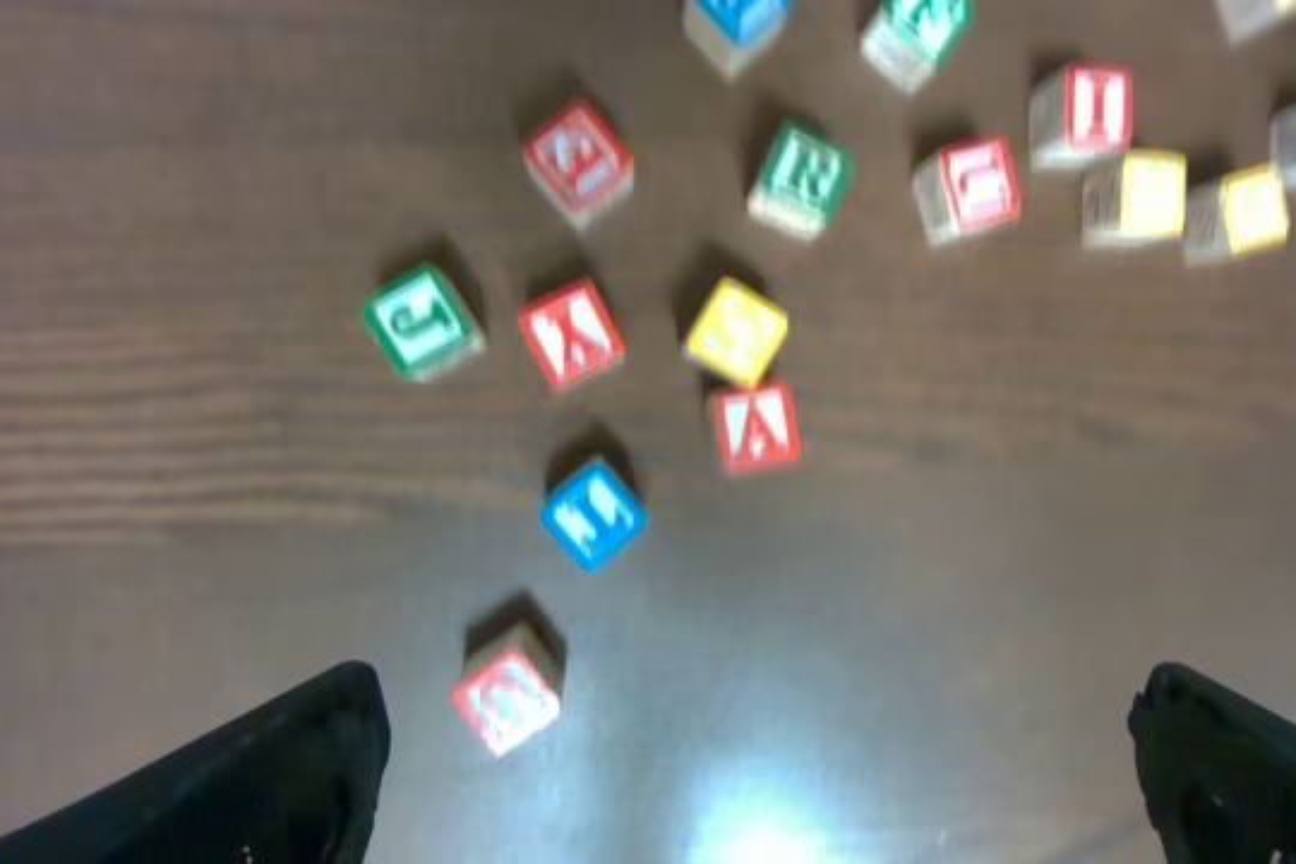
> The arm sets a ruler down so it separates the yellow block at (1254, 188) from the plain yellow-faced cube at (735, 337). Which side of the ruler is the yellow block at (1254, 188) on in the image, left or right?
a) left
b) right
b) right
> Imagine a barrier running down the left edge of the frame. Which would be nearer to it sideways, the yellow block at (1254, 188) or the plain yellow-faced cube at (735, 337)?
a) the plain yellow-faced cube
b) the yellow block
a) the plain yellow-faced cube
